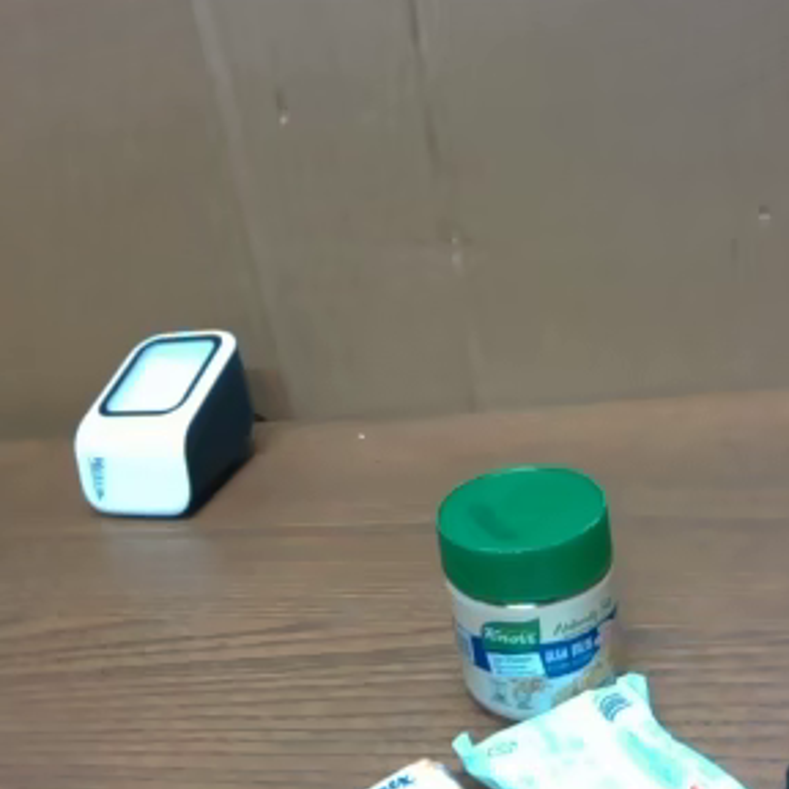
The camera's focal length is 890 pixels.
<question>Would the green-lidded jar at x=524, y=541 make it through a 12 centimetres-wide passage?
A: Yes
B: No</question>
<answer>A</answer>
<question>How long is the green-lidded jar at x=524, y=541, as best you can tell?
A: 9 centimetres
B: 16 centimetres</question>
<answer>A</answer>
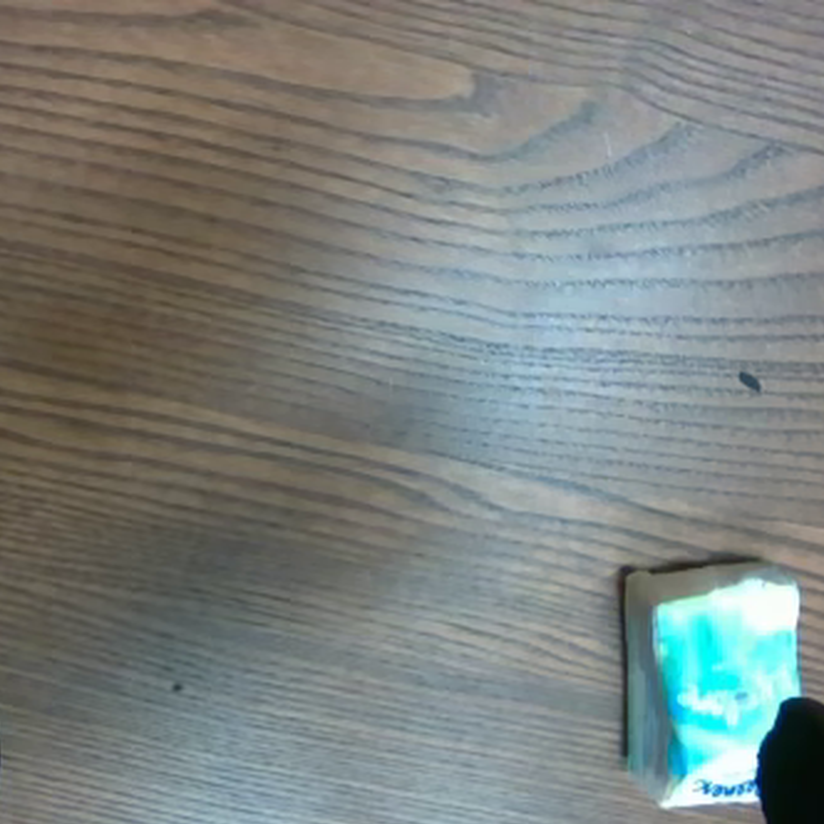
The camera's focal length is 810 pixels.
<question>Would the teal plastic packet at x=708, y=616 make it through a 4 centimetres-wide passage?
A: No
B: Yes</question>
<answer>A</answer>
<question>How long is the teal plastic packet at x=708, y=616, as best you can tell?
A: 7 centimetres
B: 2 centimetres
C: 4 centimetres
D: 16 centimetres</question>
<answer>A</answer>
